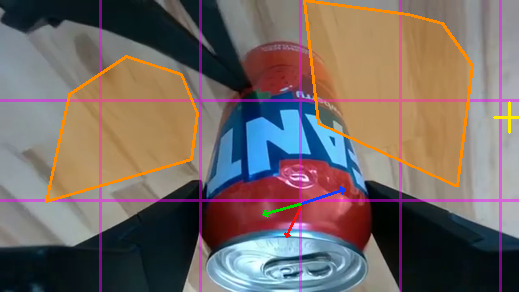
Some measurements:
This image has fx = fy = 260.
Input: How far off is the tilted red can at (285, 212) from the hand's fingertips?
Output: 3.4 centimetres
